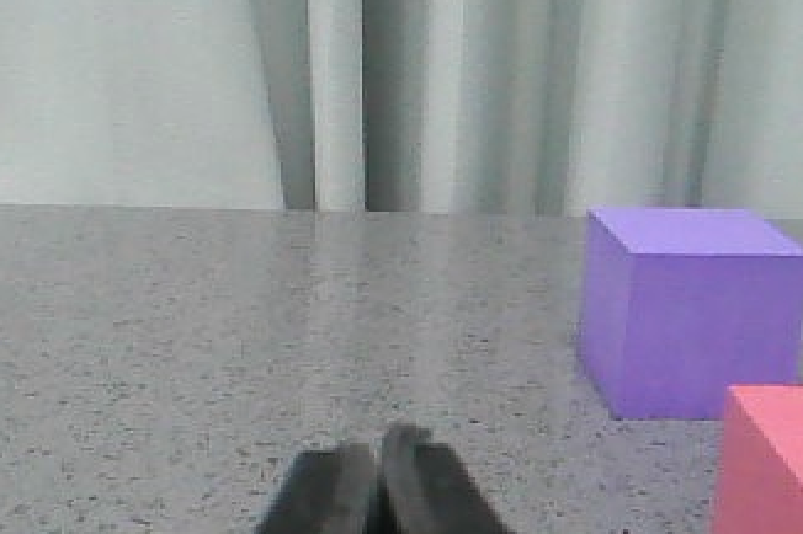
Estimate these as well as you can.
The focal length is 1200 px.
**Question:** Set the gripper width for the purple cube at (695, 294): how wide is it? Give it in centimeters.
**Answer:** ~8 centimetres

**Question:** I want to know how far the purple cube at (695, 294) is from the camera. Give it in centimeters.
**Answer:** ~40 centimetres

